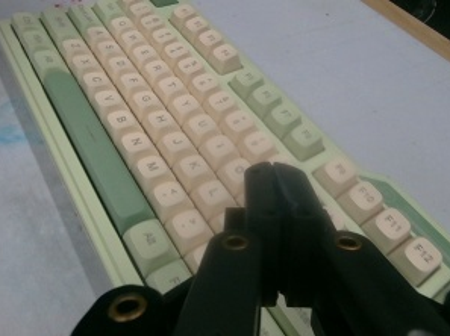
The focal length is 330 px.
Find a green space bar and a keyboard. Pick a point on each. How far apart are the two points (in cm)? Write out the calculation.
Green space bar: pixel (121, 196), depth ≈ 15.6 cm
Keyboard: pixel (159, 109), depth ≈ 19.4 cm
Difference in the image plane ≈ 5.0 cm
Depth difference = 19.4 - 15.6 = 3.8 cm
Distance = sqrt(difference in the image plane^2 + depth difference^2) = sqrt(5.0^2 + 3.8^2) = 6.3 cm
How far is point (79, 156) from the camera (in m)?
0.176
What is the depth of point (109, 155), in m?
0.169
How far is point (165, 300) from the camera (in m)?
0.064
